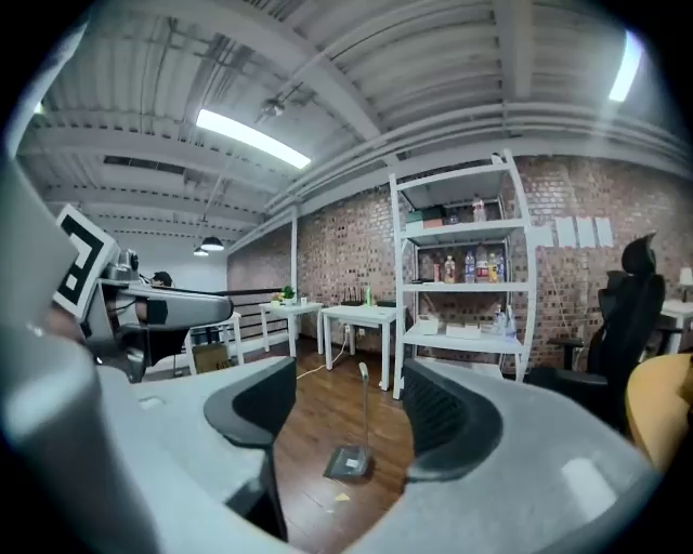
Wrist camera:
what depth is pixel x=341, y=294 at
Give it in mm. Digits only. 2396
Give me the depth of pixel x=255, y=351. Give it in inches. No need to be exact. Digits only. 88
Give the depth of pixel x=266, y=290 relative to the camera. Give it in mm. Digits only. 2556
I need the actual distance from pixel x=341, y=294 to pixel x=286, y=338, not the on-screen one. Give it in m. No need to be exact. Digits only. 1.42
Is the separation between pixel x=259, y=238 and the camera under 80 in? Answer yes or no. No.
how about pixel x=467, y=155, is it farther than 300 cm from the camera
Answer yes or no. No.
